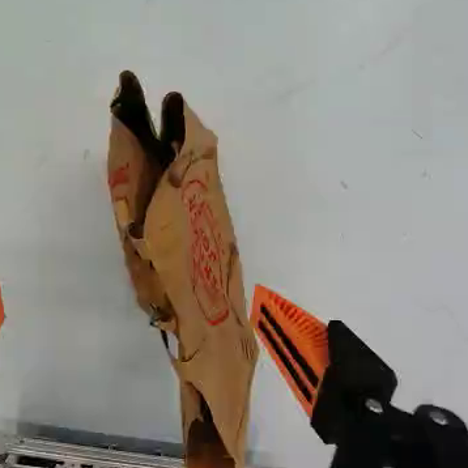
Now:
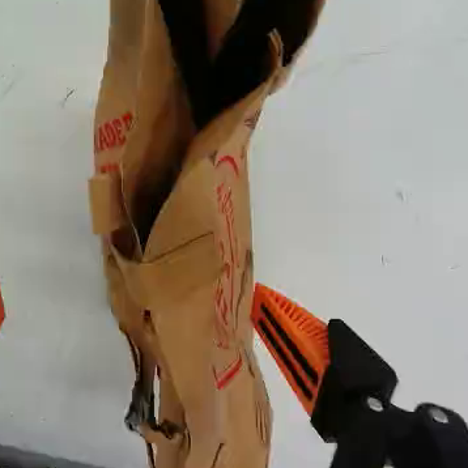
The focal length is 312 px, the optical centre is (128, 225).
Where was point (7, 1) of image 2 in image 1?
[35, 99]
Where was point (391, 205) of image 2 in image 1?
[337, 193]
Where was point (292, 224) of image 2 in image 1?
[263, 219]
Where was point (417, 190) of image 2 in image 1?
[355, 178]
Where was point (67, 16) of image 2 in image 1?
[77, 102]
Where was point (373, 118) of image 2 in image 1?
[307, 132]
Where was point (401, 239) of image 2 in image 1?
[352, 218]
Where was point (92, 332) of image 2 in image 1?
[126, 326]
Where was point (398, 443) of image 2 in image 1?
on the gripper
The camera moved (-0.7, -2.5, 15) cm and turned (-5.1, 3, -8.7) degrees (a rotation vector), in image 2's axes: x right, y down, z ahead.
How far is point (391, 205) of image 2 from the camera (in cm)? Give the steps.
Match in image 1: (337, 193)
Lens distortion: small
With the camera's turn undone = (337, 193) rotated by (5.1, -3, 8.7) degrees = (320, 196)
Parallax in x = 320 - 391 = -71 px
Pixels from centre = 320 - 128 = 192 px
Depth = (focal length · move right - pixels from centre · move ahead) / parallax = (312 · (-0.7) - 192 · 15) / (-71) = (-218.4 - 2880) / (-71) = -3098.4 / (-71) = 43.6 cm
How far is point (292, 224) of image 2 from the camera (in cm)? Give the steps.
Match in image 1: (263, 219)
Lens distortion: small
With the camera's turn undone = (263, 219) rotated by (5.1, -3, 8.7) degrees = (246, 211)
Parallax in x = 246 - 292 = -46 px
Pixels from centre = 246 - 128 = 118 px
Depth = (focal length · move right - pixels from centre · move ahead) / parallax = (312 · (-0.7) - 118 · 15) / (-46) = (-218.4 - 1770) / (-46) = -1988.4 / (-46) = 43.2 cm
